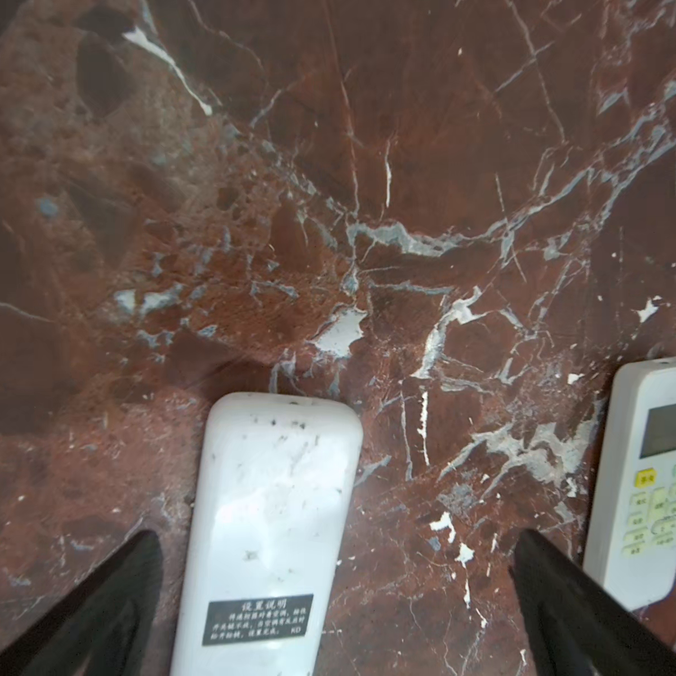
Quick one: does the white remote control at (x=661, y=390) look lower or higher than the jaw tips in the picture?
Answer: Higher.
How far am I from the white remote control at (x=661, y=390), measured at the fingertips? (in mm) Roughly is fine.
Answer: 174 millimetres.
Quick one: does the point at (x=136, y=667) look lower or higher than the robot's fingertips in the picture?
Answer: Lower.
